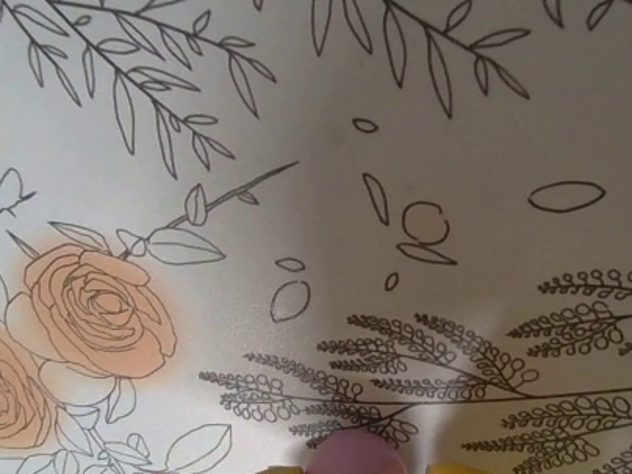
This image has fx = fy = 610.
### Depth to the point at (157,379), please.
4.1 inches

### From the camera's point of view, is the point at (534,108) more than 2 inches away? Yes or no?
yes

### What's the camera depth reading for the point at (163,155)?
3.2 inches

